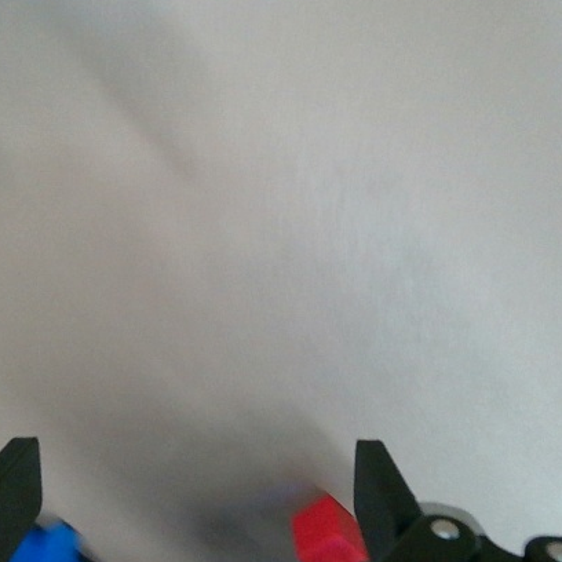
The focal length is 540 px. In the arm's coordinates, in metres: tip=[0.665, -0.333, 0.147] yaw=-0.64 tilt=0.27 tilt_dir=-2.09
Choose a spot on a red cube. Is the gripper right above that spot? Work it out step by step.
Red cube: pixel (328, 540)
Going straight down, the gripper lands at: (203, 288)
Offset right in the picture ≈ 0.075 m
Offset up in the picture ≈ -0.167 m
Picture right, in the arm's axes = (cos(yaw), sin(yaw)) = (cos(-0.64), sin(-0.64)) = (0.802, -0.597)
Picture up, in the arm's axes = (-sin(yaw), cos(yaw)) = (0.597, 0.802)
Move = offset right × picture right + offset up × picture up = 0.075 × (0.802, -0.597) + (-0.167) × (0.597, 0.802) = (-0.040, -0.179) m
New position = tip + move = (0.665, -0.333) + (-0.040, -0.179) = (0.625, -0.512) m
Distance to move = √((-0.040)² + (-0.179)²) = 0.183 m
Lined up (within 0.02 m)? 0.183 ≥ 0.02, so no
